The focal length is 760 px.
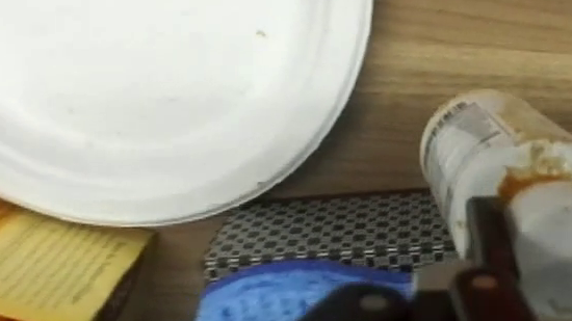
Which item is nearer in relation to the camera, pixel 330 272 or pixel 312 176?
pixel 330 272

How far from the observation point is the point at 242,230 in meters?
0.32

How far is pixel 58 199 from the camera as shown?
34.7 centimetres

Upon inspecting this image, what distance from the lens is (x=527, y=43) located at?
11.90 inches

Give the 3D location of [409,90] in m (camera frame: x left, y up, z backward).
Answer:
(-0.052, 0.030, -0.320)

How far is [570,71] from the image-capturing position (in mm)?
303

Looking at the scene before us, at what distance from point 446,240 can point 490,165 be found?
11.1 centimetres

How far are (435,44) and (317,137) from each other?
0.06m

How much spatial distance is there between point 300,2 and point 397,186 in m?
0.09

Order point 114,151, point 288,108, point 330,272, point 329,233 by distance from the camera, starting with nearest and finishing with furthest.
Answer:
point 330,272, point 329,233, point 288,108, point 114,151

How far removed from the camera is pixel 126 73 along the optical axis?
0.34 metres

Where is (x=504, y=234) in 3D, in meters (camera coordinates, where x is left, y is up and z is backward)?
(-0.042, -0.014, -0.143)

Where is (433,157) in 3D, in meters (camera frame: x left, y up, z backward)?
(-0.043, 0.001, -0.219)

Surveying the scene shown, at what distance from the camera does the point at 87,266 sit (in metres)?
0.33

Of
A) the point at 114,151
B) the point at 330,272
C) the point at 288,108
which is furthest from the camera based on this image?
the point at 114,151

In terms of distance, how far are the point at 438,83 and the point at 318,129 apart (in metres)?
0.05

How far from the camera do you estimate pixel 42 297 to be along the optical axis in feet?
1.01

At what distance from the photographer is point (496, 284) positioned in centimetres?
12.2

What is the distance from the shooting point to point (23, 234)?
0.34 meters

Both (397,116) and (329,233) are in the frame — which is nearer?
(329,233)

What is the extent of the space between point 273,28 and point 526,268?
19.5 cm

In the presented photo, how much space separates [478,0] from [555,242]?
0.573ft
